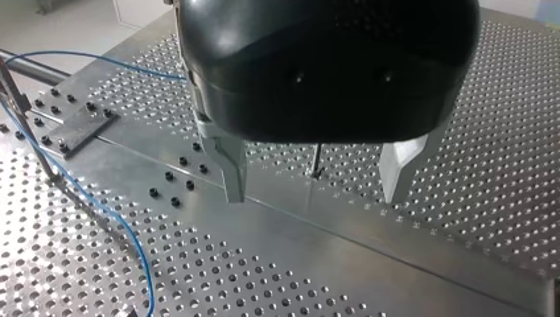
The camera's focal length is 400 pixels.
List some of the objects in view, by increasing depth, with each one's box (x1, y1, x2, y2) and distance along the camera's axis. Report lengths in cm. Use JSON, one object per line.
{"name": "metal post", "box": [0, 59, 55, 180], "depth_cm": 40.0}
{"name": "thin metal rod", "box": [0, 49, 70, 86], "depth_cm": 68.0}

